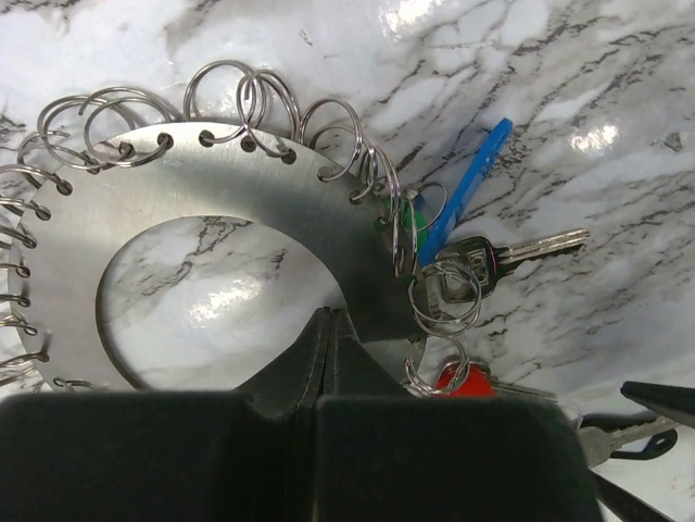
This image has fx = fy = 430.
The spot at [606, 74] is how far from the spot at [417, 61] (inches)? Number only.
2.2
Guess how far the spot at [606, 74] is from the lens. Report lengths in inches. Number only.
4.9
Does the spot at [93, 77] lie farther from the camera than the spot at [76, 462]?
Yes.
How far is the spot at [190, 185] from where the picture was taken (inches)? Number only.
5.0
How far is the spot at [93, 77] from the spot at [190, 185] (inches)? Number only.
1.5
Distance from the spot at [607, 387] to the spot at [76, 462] (inches)? Number only.
7.6
